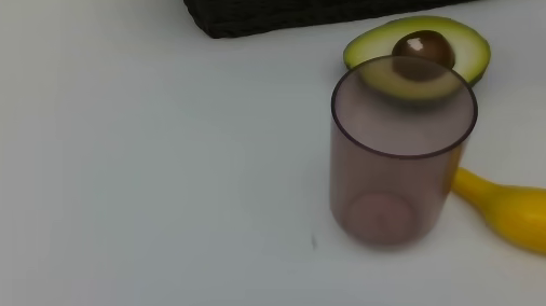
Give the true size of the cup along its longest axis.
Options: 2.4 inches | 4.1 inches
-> 4.1 inches
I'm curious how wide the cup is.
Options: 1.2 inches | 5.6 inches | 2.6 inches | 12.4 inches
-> 2.6 inches
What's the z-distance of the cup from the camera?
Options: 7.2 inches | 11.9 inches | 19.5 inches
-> 11.9 inches
